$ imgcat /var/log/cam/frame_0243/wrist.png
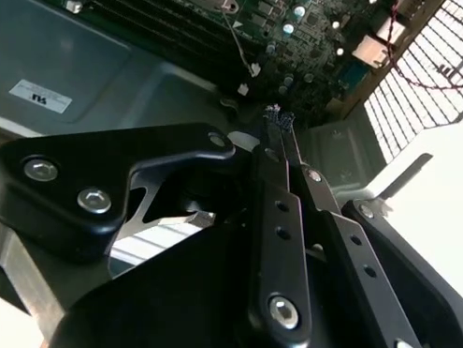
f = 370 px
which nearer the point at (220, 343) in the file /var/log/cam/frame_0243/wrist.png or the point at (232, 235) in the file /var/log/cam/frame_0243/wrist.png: point at (220, 343) in the file /var/log/cam/frame_0243/wrist.png
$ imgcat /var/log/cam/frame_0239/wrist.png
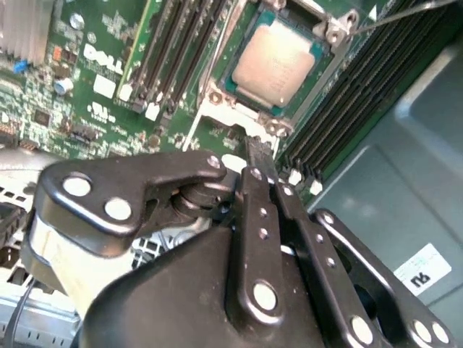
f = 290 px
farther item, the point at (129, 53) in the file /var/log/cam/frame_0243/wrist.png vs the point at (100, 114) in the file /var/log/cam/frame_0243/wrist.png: point at (129, 53) in the file /var/log/cam/frame_0243/wrist.png
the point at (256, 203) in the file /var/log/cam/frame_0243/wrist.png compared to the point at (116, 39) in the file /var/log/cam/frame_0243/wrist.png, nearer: point at (256, 203) in the file /var/log/cam/frame_0243/wrist.png
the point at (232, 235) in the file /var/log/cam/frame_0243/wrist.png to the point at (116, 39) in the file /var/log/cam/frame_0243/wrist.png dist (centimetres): 25.7
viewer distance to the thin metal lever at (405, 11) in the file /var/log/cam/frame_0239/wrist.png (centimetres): 14.0
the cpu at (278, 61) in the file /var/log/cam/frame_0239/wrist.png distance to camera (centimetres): 18.0
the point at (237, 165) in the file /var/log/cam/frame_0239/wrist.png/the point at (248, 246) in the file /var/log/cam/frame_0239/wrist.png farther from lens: point at (237, 165) in the file /var/log/cam/frame_0239/wrist.png
